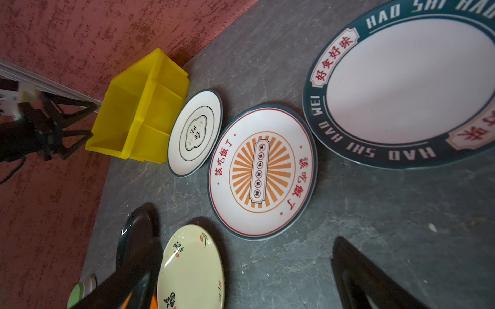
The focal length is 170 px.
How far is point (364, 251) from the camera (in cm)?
16.5
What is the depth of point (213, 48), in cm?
44.4
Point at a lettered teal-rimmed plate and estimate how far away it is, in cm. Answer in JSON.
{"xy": [399, 102], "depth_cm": 17.7}
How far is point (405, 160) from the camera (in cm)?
15.5
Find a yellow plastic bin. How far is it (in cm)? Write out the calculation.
Position in the image: (147, 92)
Edge pixels: (124, 158), (157, 48)
Apparent size = sqrt((157 - 124)^2 + (158 - 48)^2) = 115 px
Actual size: about 24.0 cm
Distance from the camera = focal length * actual size / apparent size = 170 * 24.0 / 115 = 35.5 cm
